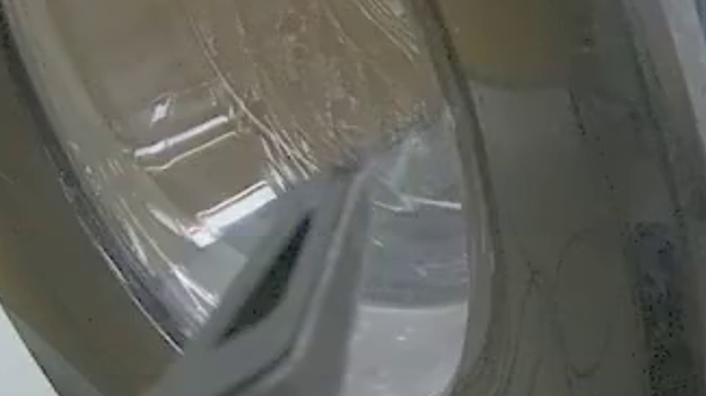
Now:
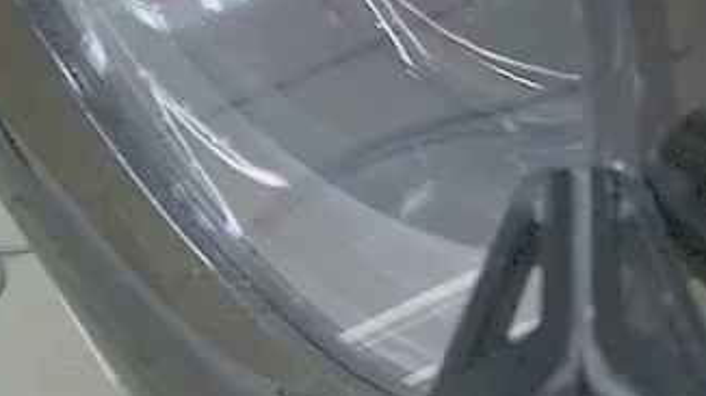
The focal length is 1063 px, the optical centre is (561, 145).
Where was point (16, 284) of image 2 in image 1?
out of view
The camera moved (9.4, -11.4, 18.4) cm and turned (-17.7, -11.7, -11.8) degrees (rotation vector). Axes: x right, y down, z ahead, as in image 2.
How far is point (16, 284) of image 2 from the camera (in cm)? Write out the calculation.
In image 1: out of view, so can't triangulate
Depth by eye ≈ 81.7 cm
